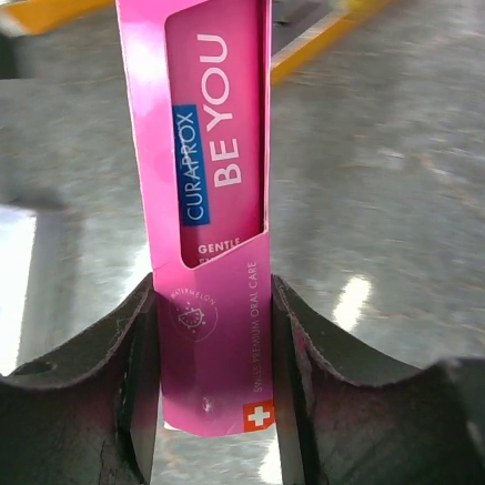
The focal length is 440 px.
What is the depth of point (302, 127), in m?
0.25
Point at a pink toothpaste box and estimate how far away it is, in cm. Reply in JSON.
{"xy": [193, 12], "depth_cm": 10.2}
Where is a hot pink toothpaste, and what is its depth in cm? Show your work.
Pixel: (215, 53)
Edge pixels: (212, 0), (222, 252)
Size in the image = sqrt((222 - 212)^2 + (252 - 0)^2) = 252 px
Physical size: about 6.2 cm
Distance from the camera = focal length * physical size / size in the image = 440 * 6.2 / 252 = 10.8 cm
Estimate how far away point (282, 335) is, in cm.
10.7
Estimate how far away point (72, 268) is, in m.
0.28
